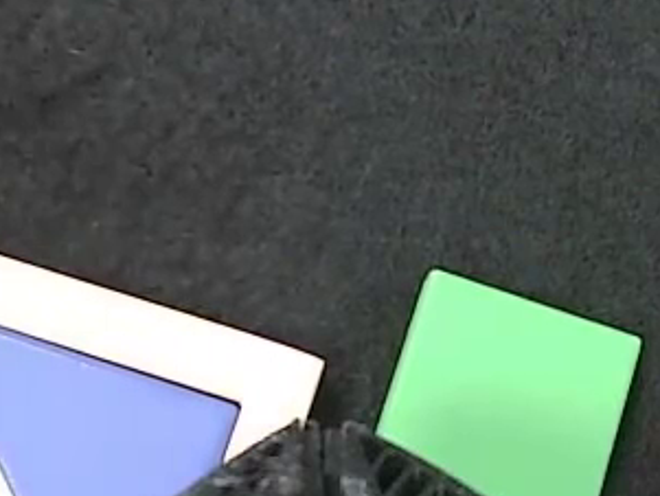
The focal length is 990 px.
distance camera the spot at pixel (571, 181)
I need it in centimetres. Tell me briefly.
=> Looks like 16.7 centimetres.
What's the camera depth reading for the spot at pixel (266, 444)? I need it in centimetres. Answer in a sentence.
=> That's 12.4 centimetres.
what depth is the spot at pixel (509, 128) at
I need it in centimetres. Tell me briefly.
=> 16.9 centimetres from the camera.
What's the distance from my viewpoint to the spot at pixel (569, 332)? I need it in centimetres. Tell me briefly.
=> About 15.3 centimetres from the camera.
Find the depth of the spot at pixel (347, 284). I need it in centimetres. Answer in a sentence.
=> It's about 16.2 centimetres away.
